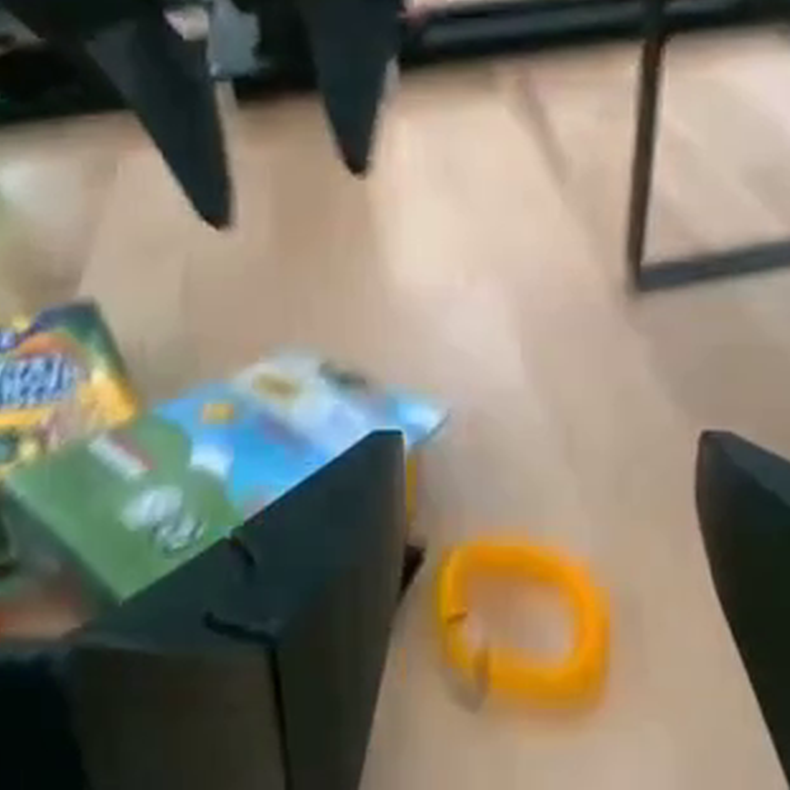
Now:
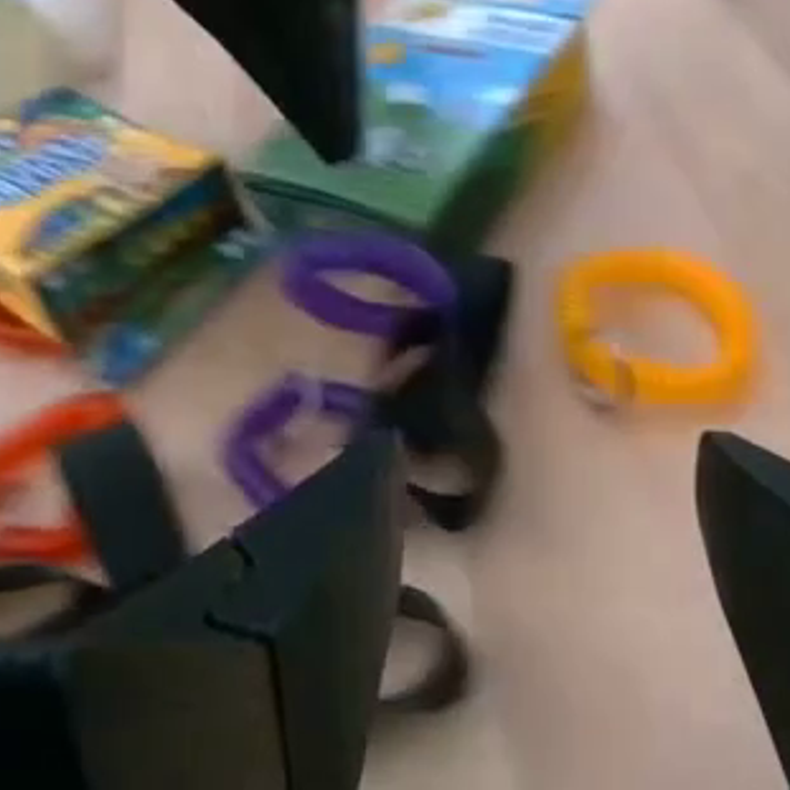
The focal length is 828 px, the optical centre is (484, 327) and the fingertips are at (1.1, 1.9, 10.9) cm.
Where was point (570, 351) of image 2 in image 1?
[444, 635]
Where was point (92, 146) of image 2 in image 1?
[67, 375]
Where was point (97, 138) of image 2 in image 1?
[77, 368]
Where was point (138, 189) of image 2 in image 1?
[60, 443]
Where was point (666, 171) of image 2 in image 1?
[552, 465]
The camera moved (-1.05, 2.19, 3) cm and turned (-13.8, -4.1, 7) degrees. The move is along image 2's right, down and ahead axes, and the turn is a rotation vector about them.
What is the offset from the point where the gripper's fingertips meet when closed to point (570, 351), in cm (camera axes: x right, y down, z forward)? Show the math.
Same point in image 1: (444, 635)
Lens distortion: small
Without the rotation = (444, 635) rotated by (13.8, 4.1, -7) degrees = (528, 422)
Parallax in y = 422 − 351 = 71 px
Pixels from centre = 422 − 327 = 95 px
Depth = (focal length × move down − pixels from centre × move ahead) / parallax = (828 × 2.19 − 95 × 3) / 71 = (1813.32 − 285) / 71 = 1528.32 / 71 = 21.5 cm
Right of the camera = (x − centre x) × depth / focal length = (570 − 484) × 21.5 / 828 = 2.2 cm
Down from the camera = (y − centre y) × depth / focal length = (351 − 327) × 21.5 / 828 = 0.6 cm
Offset = (right, down, depth) − fingertips = (2.2, 0.6, 21.5) − (1.1, 1.9, 10.9) = (1.1, -1.3, 10.6) cm
Between the fingers? no
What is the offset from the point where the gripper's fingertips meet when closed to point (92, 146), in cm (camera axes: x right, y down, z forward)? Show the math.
Same point in image 1: (67, 375)
Lens distortion: small
Without the rotation = (67, 375) rotated by (13.8, 4.1, -7) degrees = (133, 222)
Parallax in y = 222 − 146 = 76 px
Pixels from centre = 222 − 327 = -105 px
Depth = (focal length × move down − pixels from centre × move ahead) / parallax = (828 × 2.19 − (-105) × 3) / 76 = (1813.32 − (-315)) / 76 = 2128.32 / 76 = 28.0 cm
Right of the camera = (x − centre x) × depth / focal length = (92 − 484) × 28.0 / 828 = -13.3 cm
Down from the camera = (y − centre y) × depth / focal length = (146 − 327) × 28.0 / 828 = -6.1 cm
Offset = (right, down, depth) − fingertips = (-13.3, -6.1, 28.0) − (1.1, 1.9, 10.9) = (-14.4, -8.0, 17.1) cm
Between the fingers? no
